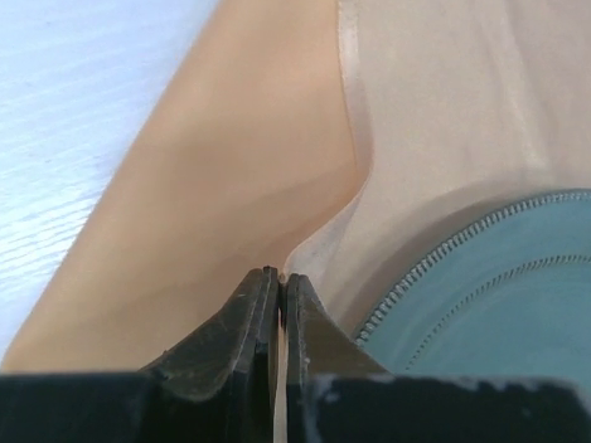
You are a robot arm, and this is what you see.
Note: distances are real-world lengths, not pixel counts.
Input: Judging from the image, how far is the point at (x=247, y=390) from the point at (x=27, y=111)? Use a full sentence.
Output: The 3D distance between the point at (x=247, y=390) and the point at (x=27, y=111) comes to 13.1 centimetres.
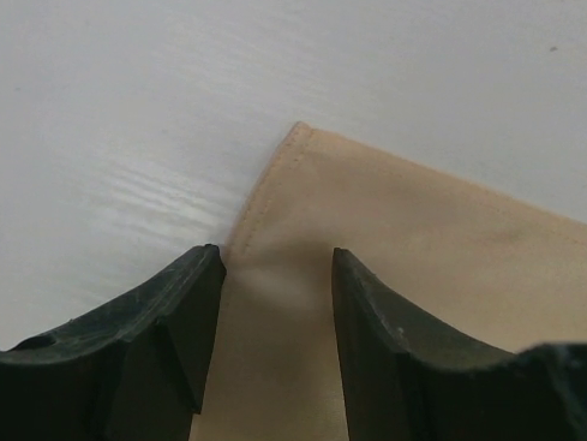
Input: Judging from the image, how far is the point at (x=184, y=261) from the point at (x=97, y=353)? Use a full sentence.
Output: The 3D distance between the point at (x=184, y=261) and the point at (x=97, y=353) comes to 6.1 centimetres.
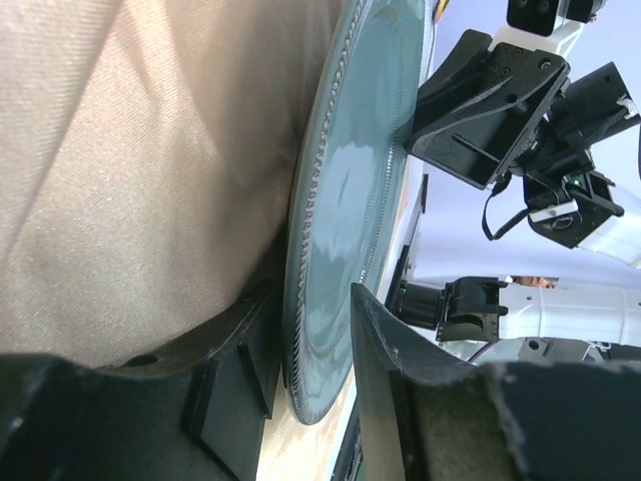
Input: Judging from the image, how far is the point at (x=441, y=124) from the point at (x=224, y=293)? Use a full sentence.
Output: The 3D distance between the point at (x=441, y=124) and the point at (x=224, y=293) comes to 20.5 centimetres.
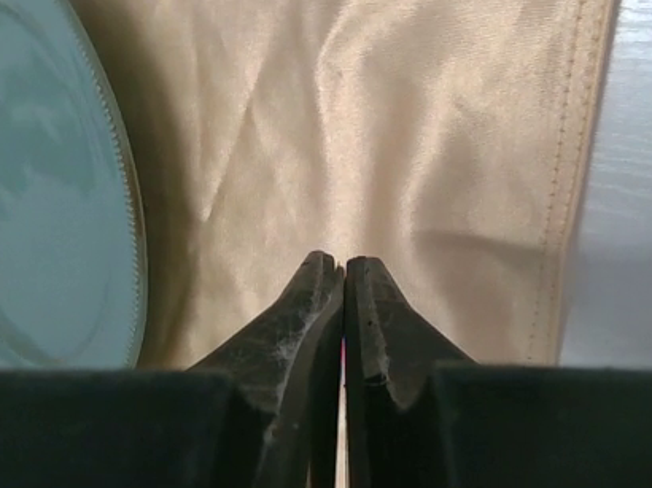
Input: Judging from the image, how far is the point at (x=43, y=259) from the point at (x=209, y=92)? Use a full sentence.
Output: The 3D distance between the point at (x=43, y=259) and the point at (x=209, y=92) comes to 13.9 centimetres.
